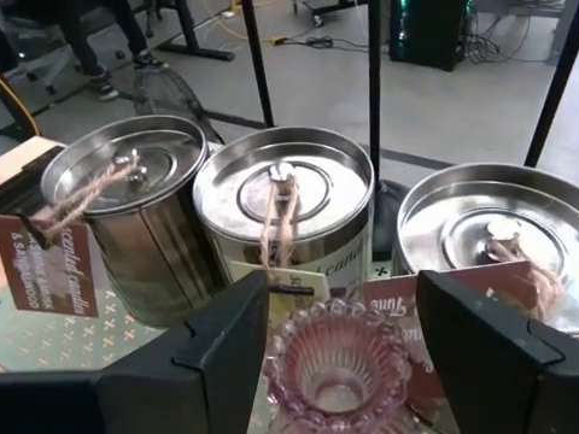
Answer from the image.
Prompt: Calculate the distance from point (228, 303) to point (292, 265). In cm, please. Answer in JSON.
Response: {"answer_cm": 5.8}

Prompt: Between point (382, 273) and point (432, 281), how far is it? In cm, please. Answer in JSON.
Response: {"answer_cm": 14.0}

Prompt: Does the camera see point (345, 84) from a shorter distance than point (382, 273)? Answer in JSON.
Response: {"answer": false}

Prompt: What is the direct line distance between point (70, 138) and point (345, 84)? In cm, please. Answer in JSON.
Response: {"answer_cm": 168.1}

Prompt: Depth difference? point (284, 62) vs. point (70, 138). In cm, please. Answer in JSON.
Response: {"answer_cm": 38.0}

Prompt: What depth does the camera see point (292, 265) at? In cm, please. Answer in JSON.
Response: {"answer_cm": 14.0}

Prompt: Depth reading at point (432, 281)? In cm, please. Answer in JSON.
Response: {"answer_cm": 9.3}

